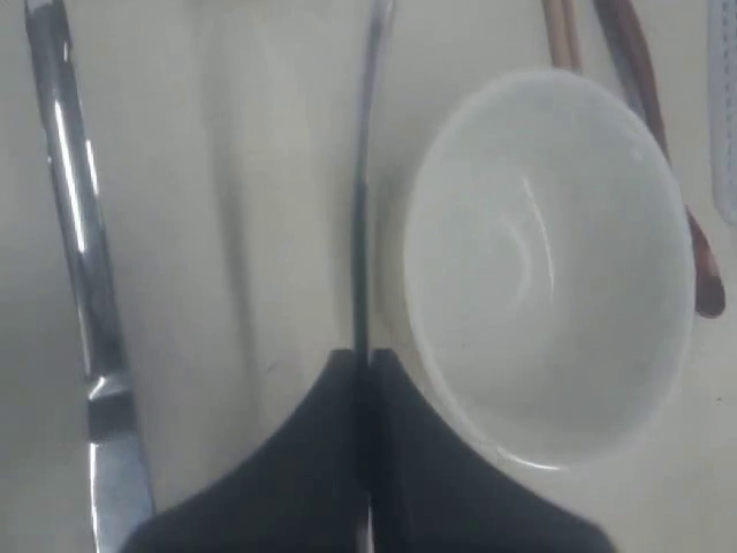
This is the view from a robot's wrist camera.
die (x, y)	No die visible
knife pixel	(69, 230)
